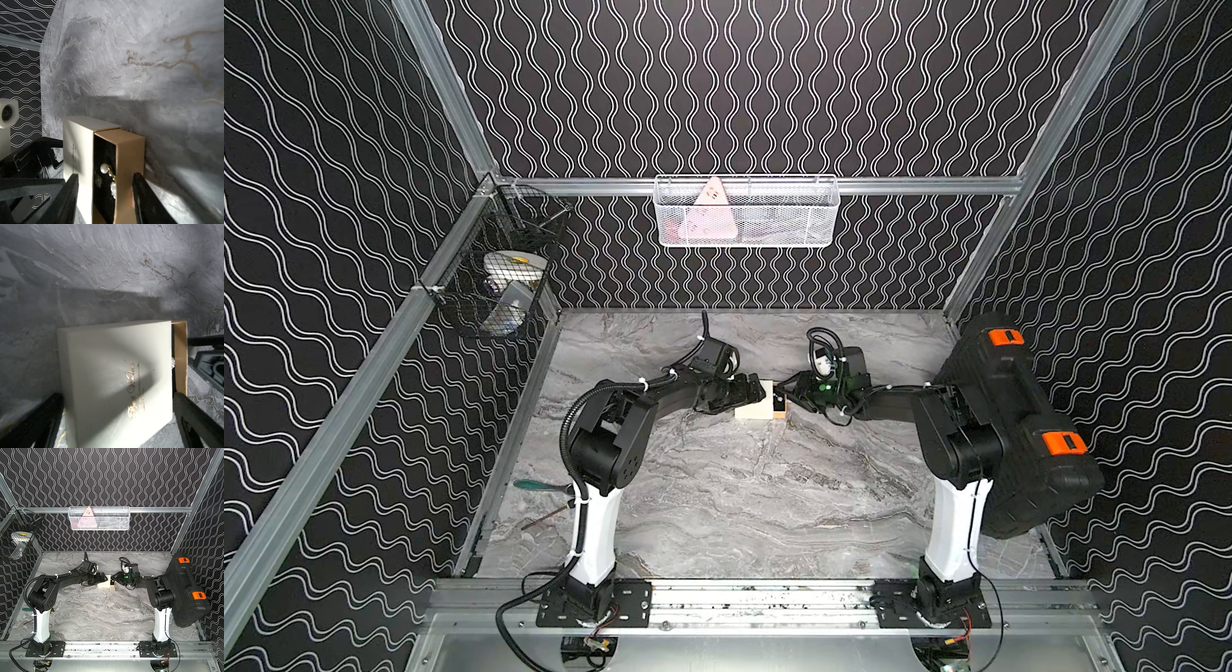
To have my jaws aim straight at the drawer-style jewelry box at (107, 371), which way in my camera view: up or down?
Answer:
Up.
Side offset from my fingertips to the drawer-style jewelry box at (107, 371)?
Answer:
0.8cm left.
